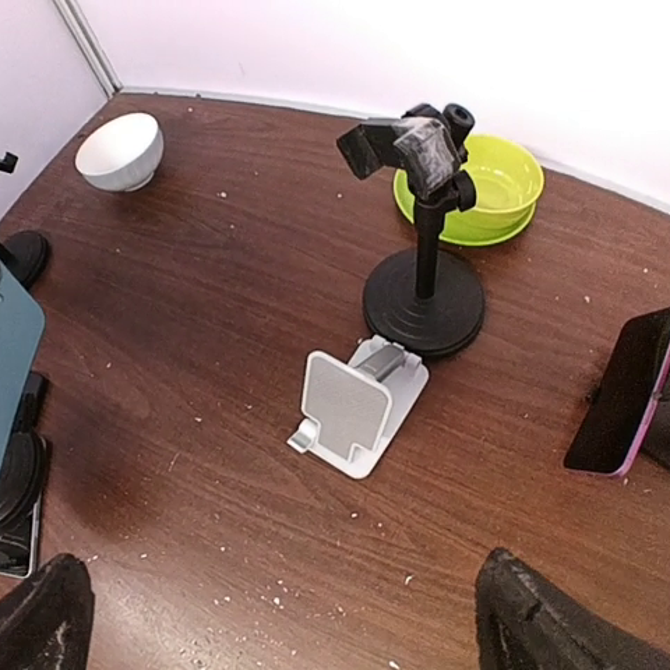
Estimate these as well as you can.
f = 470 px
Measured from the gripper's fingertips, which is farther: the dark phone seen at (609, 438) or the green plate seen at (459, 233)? green plate
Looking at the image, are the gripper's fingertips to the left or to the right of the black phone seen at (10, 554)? right
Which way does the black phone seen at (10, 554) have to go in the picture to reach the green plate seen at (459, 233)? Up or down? up
